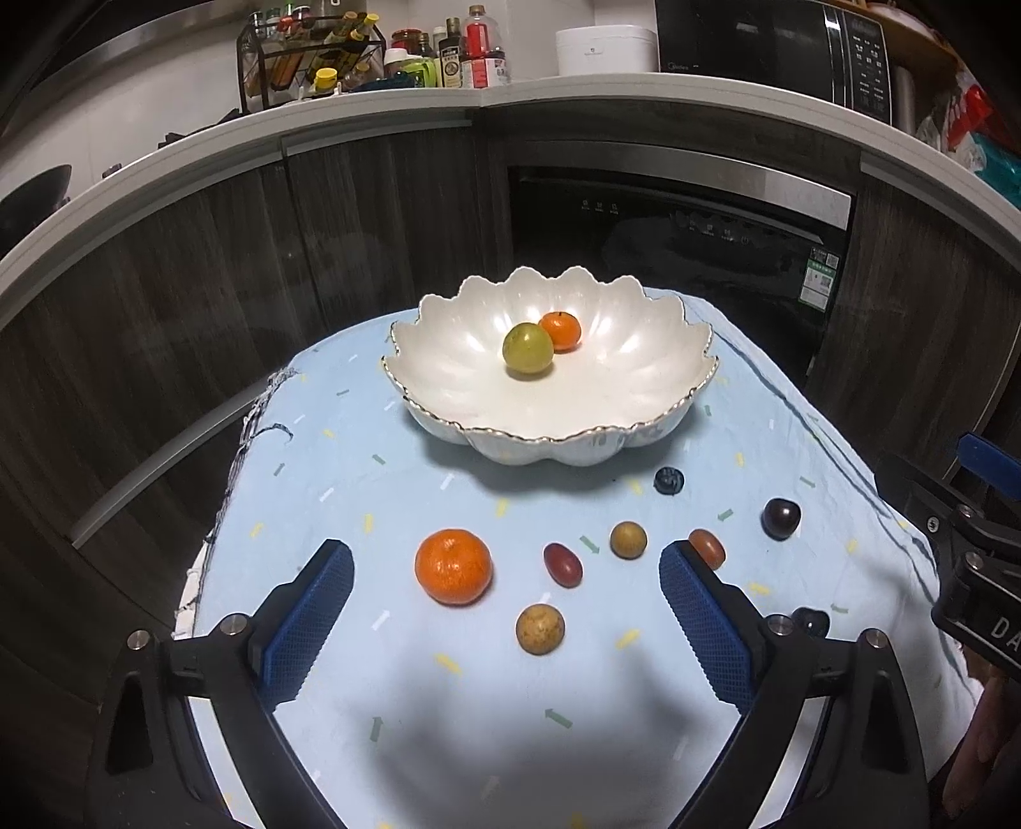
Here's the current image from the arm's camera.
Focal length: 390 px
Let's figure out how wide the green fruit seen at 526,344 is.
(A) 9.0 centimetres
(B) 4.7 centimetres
B
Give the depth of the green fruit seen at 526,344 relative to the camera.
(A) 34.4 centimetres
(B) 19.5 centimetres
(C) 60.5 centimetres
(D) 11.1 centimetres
A
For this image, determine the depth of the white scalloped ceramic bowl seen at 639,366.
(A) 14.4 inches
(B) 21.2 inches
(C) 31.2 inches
A
